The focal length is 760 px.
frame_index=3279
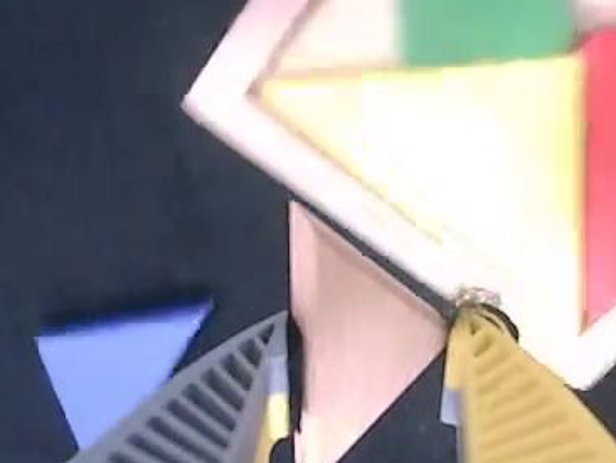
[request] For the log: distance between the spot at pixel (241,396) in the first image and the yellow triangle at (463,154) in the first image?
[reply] 8.7 centimetres
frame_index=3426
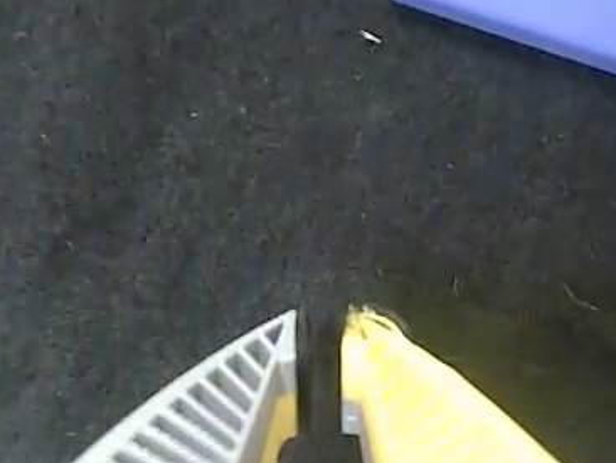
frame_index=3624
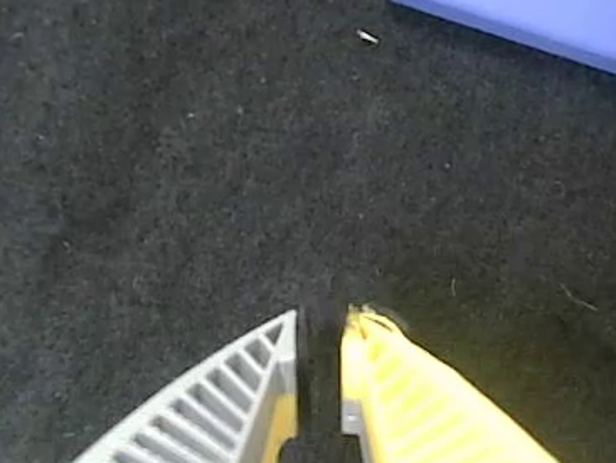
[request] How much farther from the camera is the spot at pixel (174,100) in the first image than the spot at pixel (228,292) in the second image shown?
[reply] 2.4 centimetres
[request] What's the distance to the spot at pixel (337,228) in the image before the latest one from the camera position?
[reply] 15.0 centimetres
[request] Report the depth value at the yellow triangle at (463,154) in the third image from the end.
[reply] 17.0 centimetres
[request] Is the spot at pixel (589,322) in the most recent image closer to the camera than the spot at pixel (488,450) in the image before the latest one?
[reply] no
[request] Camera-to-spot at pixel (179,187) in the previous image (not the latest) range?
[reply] 15.1 centimetres
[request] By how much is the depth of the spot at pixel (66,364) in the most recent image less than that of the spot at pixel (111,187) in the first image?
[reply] 3.4 centimetres
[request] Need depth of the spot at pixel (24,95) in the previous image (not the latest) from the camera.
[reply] 15.3 centimetres
